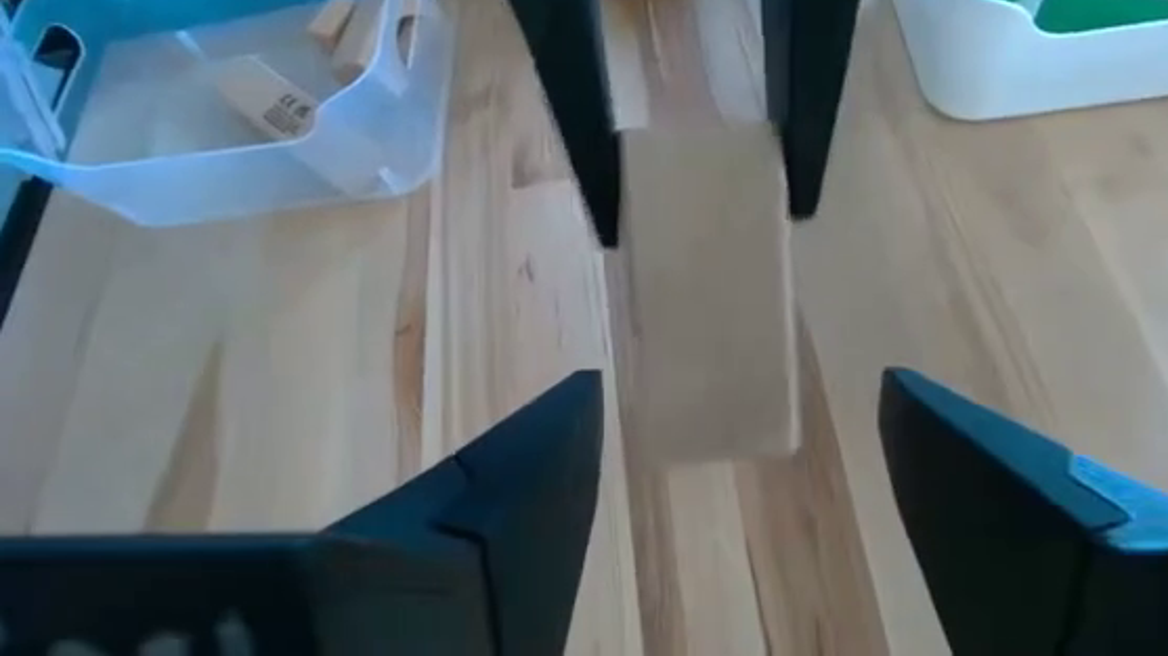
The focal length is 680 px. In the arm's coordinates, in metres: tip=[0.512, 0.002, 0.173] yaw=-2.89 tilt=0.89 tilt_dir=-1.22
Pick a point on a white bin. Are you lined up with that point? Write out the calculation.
White bin: pixel (1133, 63)
Going straight down, the gripper lands at: (755, 425)
Offset right in the picture ≈ 0.179 m
Offset up in the picture ≈ 0.203 m
Picture right, in the arm's axes = (cos(yaw), sin(yaw)) = (cos(-2.89), sin(-2.89)) = (-0.969, -0.249)
Picture up, in the arm's axes = (-sin(yaw), cos(yaw)) = (0.249, -0.969)
Move = offset right × picture right + offset up × picture up = 0.179 × (-0.969, -0.249) + 0.203 × (0.249, -0.969) = (-0.123, -0.241) m
Goal = tip + move = (0.512, 0.002) + (-0.123, -0.241) = (0.389, -0.239) m
Length of the move = √((-0.123)² + (-0.241)²) = 0.271 m
Lined up (within 0.02 m)? 0.271 ≥ 0.02, so no
